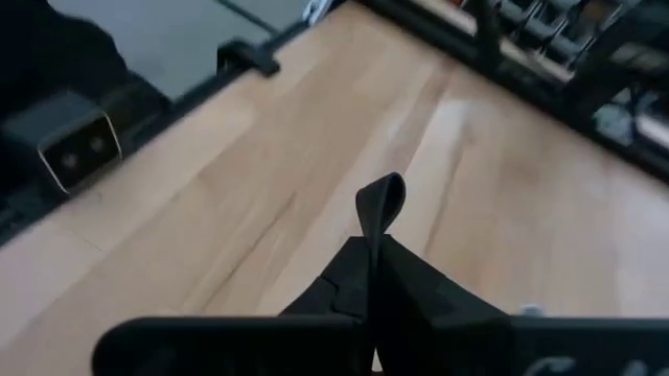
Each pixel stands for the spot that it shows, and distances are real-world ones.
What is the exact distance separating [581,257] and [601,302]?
0.144 feet

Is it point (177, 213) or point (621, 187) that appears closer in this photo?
point (177, 213)

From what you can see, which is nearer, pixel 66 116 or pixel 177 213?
pixel 66 116

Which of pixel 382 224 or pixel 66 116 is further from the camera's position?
pixel 66 116

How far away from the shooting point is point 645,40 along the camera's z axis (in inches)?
14.68

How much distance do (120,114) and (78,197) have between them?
5.9 cm

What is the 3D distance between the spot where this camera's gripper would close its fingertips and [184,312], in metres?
0.143

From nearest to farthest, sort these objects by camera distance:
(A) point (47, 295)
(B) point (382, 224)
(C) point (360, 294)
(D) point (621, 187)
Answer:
(C) point (360, 294)
(B) point (382, 224)
(A) point (47, 295)
(D) point (621, 187)

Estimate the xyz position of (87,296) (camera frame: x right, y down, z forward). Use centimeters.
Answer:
(-13.8, 5.9, 18.6)

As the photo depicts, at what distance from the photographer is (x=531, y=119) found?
0.449 meters

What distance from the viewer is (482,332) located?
3.9cm

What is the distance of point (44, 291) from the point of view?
182 millimetres

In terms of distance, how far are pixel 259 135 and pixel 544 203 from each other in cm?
30.1

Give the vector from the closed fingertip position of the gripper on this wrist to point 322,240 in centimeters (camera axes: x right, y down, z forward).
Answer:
(-2.1, 1.9, 14.2)

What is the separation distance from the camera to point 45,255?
0.627 feet

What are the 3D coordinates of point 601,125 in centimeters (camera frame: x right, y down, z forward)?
(36.0, -8.7, 45.6)

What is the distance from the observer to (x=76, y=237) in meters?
0.201

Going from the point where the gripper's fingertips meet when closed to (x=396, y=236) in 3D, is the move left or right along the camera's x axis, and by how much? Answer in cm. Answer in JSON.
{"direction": "right", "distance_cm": 3.8}

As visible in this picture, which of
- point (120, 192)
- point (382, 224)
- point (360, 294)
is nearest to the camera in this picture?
point (360, 294)

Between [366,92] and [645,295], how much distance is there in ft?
1.128

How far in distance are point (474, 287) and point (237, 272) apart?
0.601ft

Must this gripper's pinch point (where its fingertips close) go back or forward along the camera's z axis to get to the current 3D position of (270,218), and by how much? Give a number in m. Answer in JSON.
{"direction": "forward", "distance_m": 0.140}

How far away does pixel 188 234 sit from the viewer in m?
0.223

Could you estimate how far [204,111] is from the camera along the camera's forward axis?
0.937 ft

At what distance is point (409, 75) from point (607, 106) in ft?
0.943

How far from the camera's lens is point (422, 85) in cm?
41.4

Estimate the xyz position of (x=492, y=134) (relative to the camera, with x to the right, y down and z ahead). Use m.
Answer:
(0.186, -0.066, 0.402)
